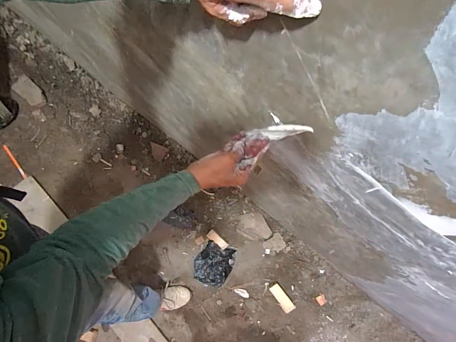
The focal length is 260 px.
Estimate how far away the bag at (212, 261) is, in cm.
126.6
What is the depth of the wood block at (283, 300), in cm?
124.7
